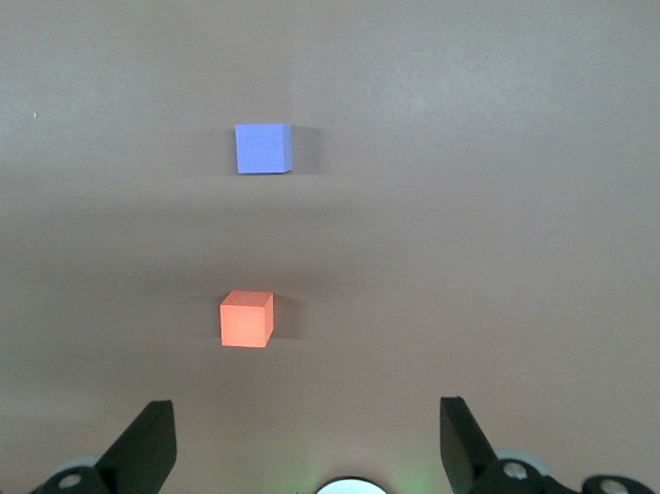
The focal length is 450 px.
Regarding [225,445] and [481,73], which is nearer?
[481,73]

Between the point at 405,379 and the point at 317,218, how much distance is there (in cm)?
27.9

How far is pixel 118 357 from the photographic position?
721 millimetres

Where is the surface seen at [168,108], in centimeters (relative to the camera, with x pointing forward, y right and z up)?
(61.7, -22.1, 18.9)

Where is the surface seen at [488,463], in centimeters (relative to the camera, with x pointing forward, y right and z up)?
(11.3, 4.0, -5.5)

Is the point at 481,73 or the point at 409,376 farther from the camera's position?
the point at 409,376

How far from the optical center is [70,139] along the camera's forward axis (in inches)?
25.20

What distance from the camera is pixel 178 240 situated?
26.12 inches

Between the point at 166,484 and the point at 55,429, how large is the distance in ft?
0.685

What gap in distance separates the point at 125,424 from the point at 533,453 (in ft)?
2.166

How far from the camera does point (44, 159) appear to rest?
2.136 feet

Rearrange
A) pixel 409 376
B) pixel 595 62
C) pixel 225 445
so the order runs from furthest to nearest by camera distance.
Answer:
1. pixel 225 445
2. pixel 409 376
3. pixel 595 62

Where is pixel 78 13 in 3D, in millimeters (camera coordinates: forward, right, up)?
(596, -334, 311)

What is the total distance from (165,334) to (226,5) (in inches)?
18.99

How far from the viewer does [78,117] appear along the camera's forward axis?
63.1 centimetres

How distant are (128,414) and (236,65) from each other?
1.892ft

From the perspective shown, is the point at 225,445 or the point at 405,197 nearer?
the point at 405,197

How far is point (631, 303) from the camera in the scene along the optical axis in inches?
24.51

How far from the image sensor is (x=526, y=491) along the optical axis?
9.7 cm

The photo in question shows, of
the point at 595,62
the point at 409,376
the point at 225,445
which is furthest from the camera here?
the point at 225,445

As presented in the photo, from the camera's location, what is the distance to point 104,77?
2.014 ft

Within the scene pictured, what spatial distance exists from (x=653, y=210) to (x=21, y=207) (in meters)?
0.895

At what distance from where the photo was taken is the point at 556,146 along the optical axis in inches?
22.87
